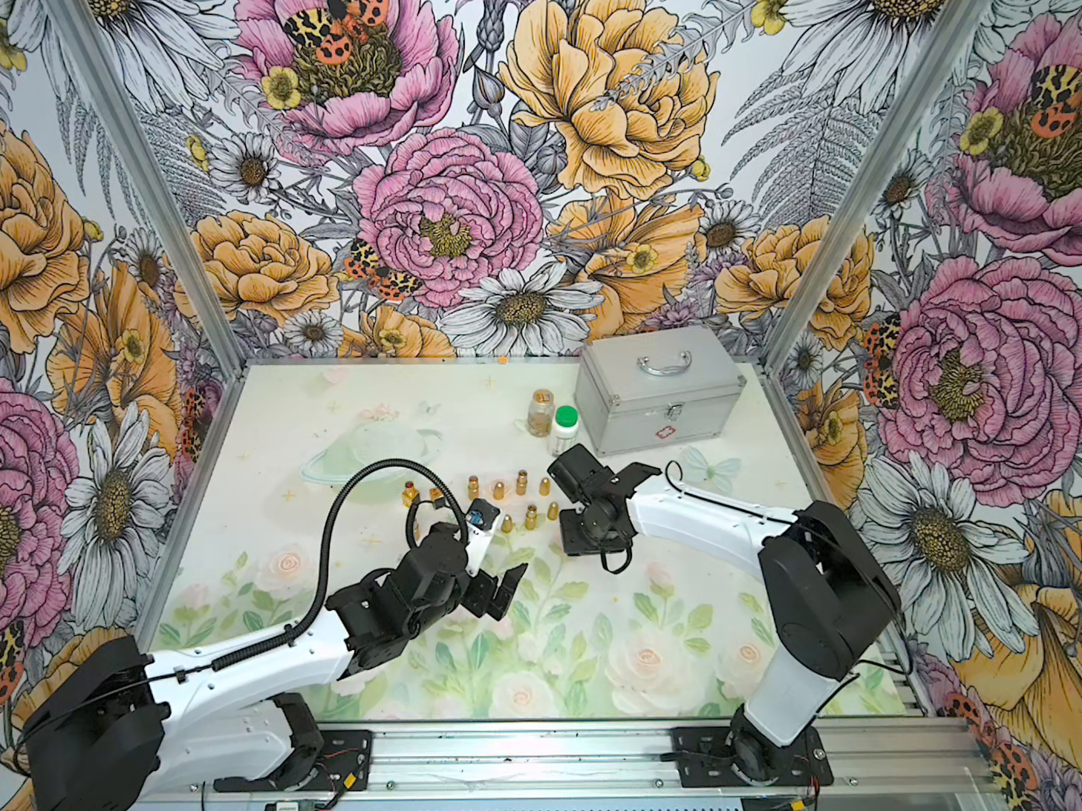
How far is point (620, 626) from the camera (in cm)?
87.2
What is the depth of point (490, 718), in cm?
78.8
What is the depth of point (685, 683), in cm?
82.4
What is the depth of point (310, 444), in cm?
110.4
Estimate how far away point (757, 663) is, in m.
0.838
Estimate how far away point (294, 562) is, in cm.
94.0
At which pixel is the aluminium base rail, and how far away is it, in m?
(446, 786), 0.739 m
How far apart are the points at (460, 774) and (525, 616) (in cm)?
23.2
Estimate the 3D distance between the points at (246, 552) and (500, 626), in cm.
44.3
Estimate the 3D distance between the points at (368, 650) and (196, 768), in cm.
18.4
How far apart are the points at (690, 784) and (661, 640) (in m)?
0.186
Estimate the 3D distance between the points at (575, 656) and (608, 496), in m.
0.317
